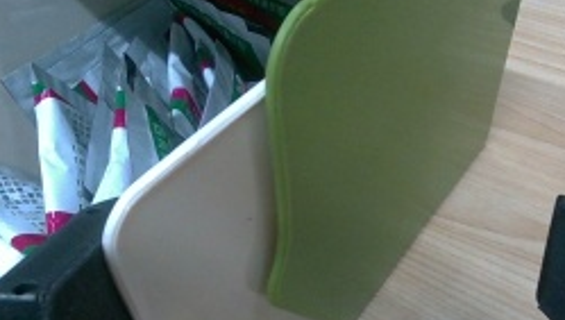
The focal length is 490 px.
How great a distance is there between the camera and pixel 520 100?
0.839 feet

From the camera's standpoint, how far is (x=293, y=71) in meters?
0.090

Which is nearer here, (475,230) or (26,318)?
(26,318)

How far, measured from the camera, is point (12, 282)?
0.064 metres

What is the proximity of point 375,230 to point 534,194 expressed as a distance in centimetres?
9.7

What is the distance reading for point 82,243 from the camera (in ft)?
0.240

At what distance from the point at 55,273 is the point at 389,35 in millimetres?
84

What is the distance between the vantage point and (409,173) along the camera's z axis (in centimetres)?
16.2

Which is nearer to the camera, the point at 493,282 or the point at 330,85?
the point at 330,85

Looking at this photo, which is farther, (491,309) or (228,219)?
(491,309)

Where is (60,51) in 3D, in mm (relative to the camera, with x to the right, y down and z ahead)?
(-82, -40, 187)

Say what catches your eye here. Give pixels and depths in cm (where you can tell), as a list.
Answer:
- sachets (110, 121)
- lid (384, 98): 12.3 cm

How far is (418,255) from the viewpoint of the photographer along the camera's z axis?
195 millimetres

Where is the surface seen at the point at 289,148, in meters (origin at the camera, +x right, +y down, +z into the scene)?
(0.001, -0.002, 0.090)

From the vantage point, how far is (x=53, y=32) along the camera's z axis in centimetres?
18.6

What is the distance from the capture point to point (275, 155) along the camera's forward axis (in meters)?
0.086

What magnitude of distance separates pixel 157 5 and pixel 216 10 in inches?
1.22

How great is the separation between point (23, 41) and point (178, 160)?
0.135m
